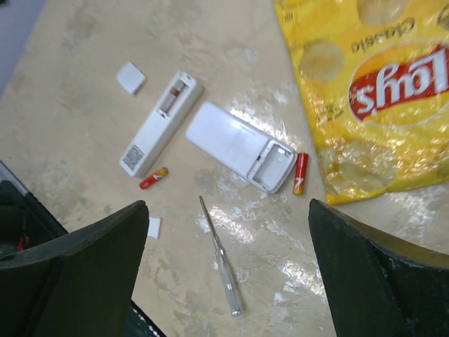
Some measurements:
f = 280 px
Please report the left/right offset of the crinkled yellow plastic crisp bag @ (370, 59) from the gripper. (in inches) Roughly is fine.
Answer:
Roughly 5 in right for the crinkled yellow plastic crisp bag @ (370, 59).
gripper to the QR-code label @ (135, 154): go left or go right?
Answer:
Left, judging by the image.
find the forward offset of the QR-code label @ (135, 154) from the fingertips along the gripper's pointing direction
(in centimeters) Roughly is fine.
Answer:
Something like 17 cm.
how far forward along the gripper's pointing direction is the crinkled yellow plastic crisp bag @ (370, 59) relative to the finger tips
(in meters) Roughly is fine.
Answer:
About 0.17 m.
